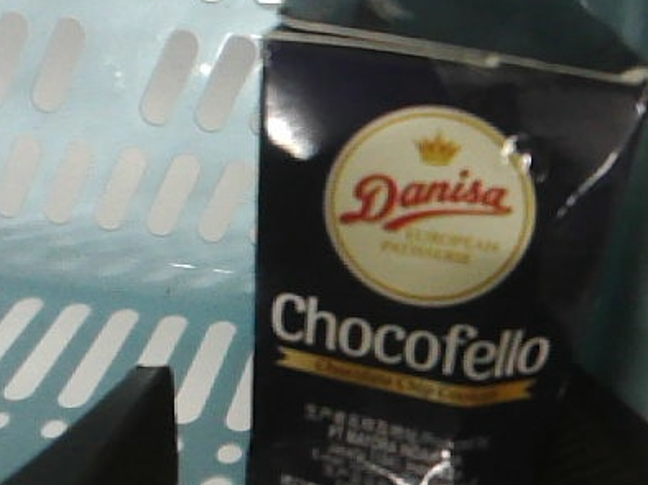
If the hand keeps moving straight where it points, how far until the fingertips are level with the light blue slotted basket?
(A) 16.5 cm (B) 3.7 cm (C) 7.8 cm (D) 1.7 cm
A
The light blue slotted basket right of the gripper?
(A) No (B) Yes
A
